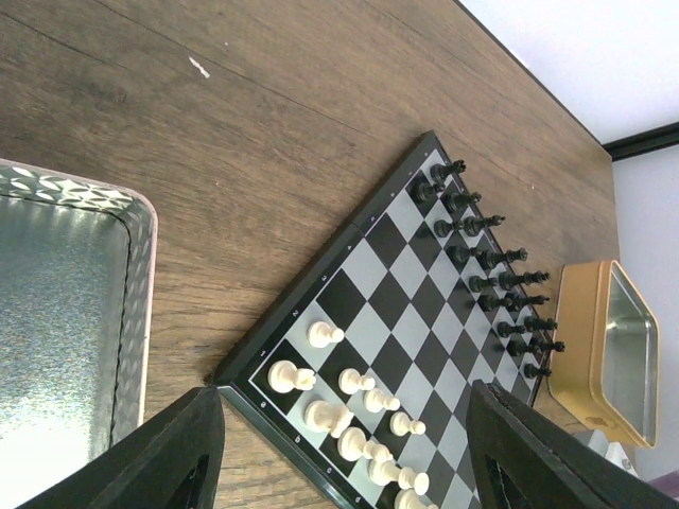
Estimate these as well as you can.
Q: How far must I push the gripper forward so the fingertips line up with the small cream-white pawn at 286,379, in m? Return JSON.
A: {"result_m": 0.110}
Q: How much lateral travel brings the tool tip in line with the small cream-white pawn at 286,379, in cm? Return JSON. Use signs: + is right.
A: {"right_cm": -3.2}
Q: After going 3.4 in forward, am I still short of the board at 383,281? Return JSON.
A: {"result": true}
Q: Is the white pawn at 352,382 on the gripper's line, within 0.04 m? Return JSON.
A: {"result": false}
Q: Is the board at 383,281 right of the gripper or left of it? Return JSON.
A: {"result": "right"}
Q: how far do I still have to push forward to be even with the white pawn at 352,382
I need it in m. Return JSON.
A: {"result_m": 0.132}
